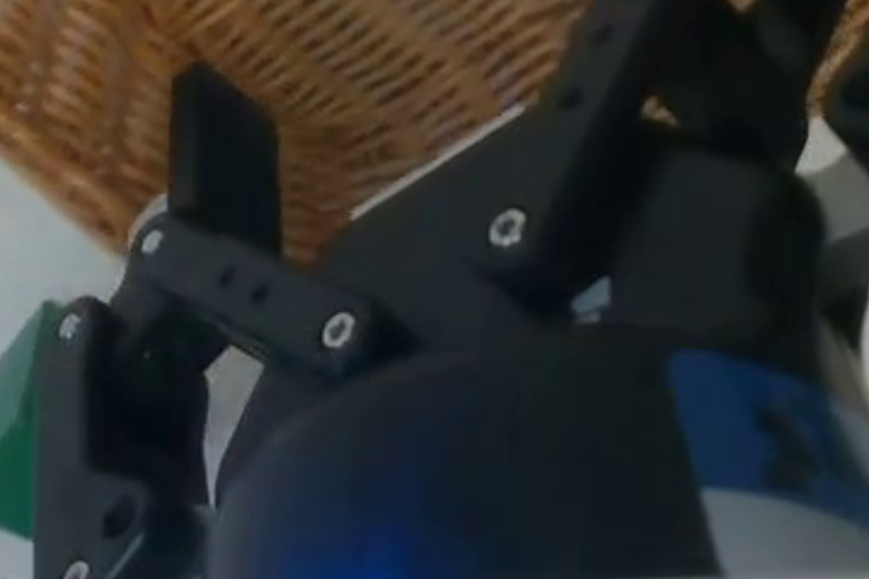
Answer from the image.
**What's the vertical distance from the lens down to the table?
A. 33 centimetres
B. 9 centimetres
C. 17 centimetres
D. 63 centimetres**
A.

